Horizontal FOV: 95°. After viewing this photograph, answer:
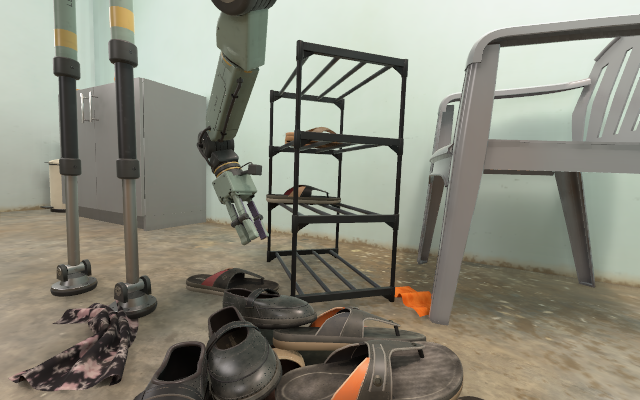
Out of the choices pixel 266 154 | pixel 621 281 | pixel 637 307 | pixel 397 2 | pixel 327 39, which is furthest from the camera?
pixel 266 154

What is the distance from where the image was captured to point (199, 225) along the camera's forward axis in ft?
5.904

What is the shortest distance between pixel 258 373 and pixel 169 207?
154.3cm

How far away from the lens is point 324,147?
1.028 meters

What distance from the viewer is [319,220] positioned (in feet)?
2.312

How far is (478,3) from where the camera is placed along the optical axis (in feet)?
3.732

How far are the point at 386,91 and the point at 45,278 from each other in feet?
4.605

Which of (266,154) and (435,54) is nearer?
(435,54)

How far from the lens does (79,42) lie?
2.363 meters

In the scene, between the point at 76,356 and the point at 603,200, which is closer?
the point at 76,356

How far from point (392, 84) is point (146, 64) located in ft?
6.059

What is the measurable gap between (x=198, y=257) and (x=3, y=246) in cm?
81.9

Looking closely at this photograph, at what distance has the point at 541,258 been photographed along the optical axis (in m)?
1.090

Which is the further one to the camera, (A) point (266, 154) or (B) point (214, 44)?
(B) point (214, 44)

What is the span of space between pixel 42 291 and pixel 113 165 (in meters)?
1.063

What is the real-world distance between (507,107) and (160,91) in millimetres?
1666

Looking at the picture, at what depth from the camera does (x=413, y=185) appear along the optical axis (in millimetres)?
1293

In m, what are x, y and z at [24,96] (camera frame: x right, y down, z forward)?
(-2.116, -0.741, 2.103)

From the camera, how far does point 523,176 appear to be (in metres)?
1.102

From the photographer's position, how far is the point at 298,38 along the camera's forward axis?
1.524 m

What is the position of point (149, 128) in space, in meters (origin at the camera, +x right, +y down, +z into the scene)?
(-0.903, -0.379, 1.556)

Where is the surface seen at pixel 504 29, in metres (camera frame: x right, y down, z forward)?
(0.374, -0.345, 0.595)

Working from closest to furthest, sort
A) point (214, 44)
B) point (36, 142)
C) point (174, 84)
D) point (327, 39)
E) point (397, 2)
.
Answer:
point (397, 2), point (327, 39), point (214, 44), point (174, 84), point (36, 142)
